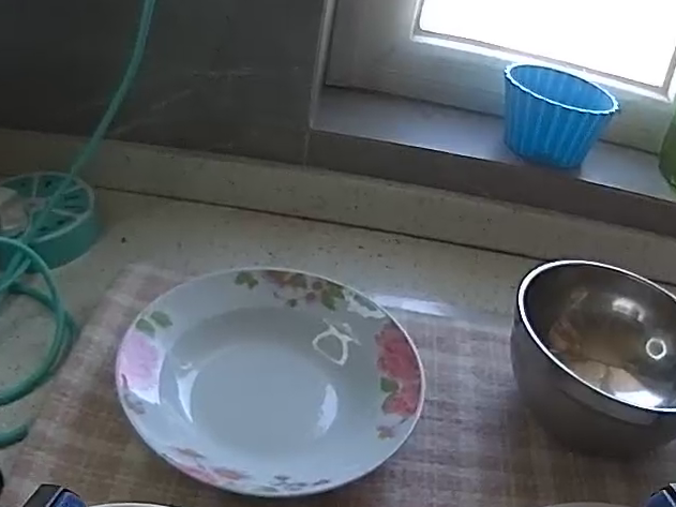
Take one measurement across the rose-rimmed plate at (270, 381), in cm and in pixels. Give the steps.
Real size ~ 18.0 cm
Edge pixels: (119, 345), (419, 420)
Size in pixels = sqrt((419 - 119)**2 + (420 - 345)**2) = 309 px
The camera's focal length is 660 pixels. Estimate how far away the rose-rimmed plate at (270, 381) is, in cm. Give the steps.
Depth = focal length * real size / size in pixels = 660 * 18.0 / 309 = 38.4 cm
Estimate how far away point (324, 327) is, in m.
0.433
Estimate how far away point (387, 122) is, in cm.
61.1
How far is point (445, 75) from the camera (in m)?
0.651
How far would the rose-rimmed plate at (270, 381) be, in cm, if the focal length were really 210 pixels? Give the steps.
Depth = focal length * real size / size in pixels = 210 * 18.0 / 309 = 12.2 cm
